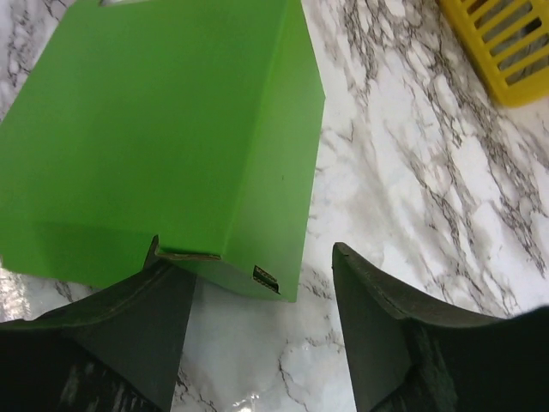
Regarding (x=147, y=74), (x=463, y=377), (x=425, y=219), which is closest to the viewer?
(x=463, y=377)

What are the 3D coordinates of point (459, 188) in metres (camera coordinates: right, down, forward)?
(0.140, -0.015, 0.257)

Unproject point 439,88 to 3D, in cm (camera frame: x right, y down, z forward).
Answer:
(13.8, -10.1, 28.3)

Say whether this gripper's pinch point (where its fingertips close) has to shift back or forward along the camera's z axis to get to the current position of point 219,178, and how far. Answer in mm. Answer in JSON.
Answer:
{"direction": "back", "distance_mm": 40}

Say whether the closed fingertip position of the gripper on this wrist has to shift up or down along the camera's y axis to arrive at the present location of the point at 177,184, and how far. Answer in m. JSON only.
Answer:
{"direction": "up", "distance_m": 0.027}

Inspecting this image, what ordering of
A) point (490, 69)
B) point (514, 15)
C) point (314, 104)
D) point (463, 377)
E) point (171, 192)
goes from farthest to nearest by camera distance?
point (490, 69) → point (514, 15) → point (314, 104) → point (171, 192) → point (463, 377)

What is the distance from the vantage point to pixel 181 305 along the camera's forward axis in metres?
0.119

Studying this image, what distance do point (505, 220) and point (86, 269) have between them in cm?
29.1

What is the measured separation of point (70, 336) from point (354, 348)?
0.076 metres

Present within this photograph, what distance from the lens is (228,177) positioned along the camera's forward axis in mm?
108

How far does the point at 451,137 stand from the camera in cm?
27.1

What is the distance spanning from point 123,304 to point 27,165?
85mm

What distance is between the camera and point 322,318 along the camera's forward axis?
7.32 inches

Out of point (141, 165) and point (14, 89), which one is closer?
point (141, 165)

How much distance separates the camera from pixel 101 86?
0.138 m

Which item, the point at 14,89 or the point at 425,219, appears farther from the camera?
the point at 425,219

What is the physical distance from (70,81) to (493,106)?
33.2cm

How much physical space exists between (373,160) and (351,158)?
0.018 metres

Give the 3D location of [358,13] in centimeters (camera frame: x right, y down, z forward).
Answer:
(6.6, -15.8, 27.2)

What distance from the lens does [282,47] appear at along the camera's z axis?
0.131 meters

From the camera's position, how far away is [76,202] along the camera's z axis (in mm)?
118

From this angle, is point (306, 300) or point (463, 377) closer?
point (463, 377)

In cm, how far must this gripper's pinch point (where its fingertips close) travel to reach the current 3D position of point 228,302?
4.0

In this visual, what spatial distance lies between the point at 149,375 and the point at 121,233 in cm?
4.5

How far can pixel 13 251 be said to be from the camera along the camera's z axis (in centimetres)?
12.4

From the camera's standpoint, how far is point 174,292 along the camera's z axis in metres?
0.111

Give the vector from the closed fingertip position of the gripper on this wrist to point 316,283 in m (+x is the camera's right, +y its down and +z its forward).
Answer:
(0.029, 0.023, 0.042)
